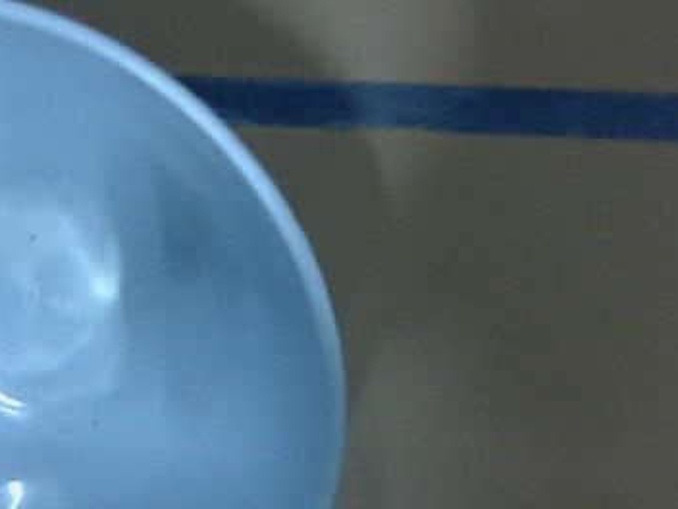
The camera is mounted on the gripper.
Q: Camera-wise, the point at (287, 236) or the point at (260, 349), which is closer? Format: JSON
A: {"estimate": "point at (287, 236)"}
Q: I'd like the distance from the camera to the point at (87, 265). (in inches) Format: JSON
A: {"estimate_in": 7.6}
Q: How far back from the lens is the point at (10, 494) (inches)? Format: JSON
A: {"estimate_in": 7.7}
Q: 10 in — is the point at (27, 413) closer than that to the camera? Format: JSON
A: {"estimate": true}
